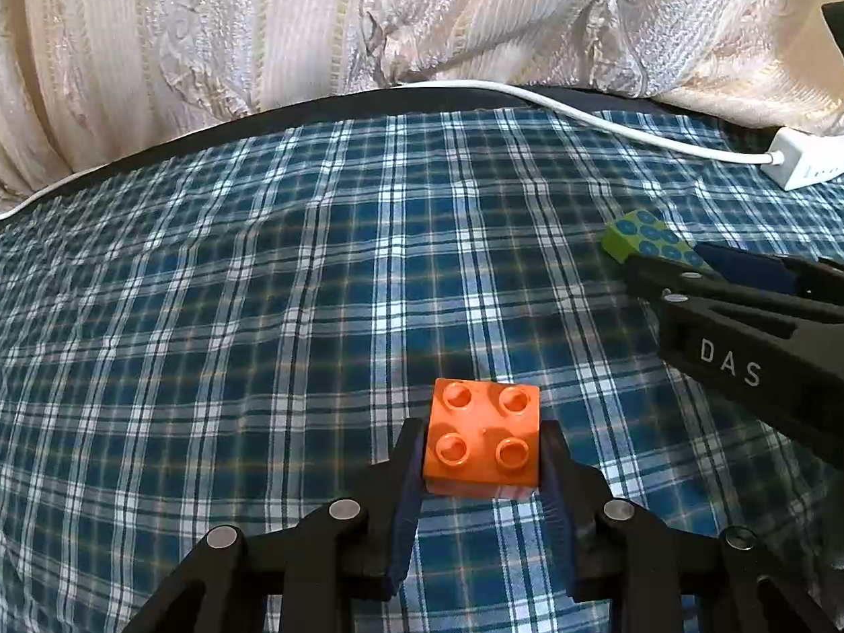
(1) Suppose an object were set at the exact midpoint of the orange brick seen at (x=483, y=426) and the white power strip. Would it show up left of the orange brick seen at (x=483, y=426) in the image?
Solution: no
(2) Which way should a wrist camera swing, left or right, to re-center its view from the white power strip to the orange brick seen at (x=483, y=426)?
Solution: left
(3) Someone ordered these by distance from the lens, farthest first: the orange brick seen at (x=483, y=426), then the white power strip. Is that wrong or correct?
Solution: wrong
